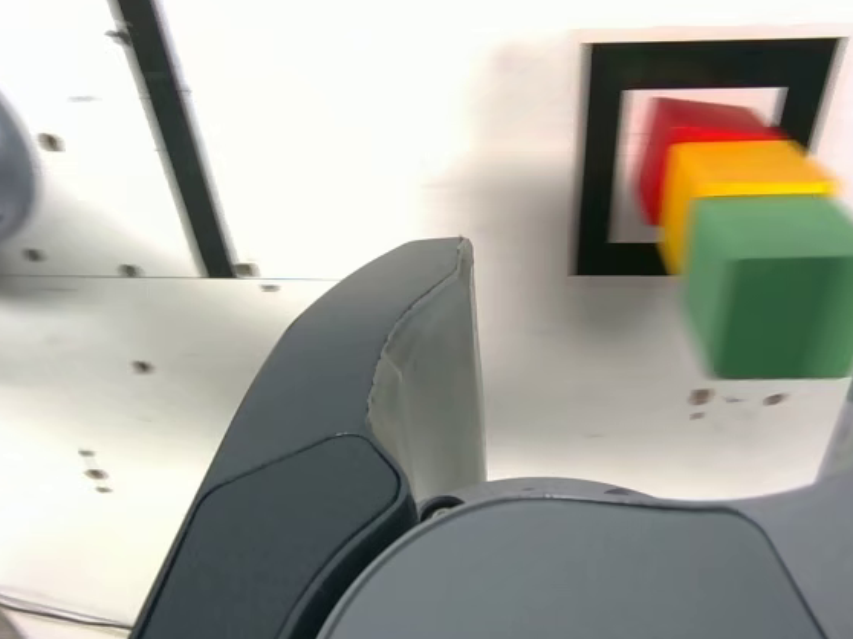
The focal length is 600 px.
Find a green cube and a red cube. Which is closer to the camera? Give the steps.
Green cube: at (786, 275), depth ≈ 15.4 cm
Red cube: at (677, 121), depth ≈ 22.3 cm
Compare the depths: 15.4 < 22.3
Closer: green cube
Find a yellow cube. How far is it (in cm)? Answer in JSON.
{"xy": [752, 167], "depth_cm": 19.0}
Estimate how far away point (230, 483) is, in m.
0.071
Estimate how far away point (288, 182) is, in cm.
27.6
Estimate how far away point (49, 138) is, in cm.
27.4
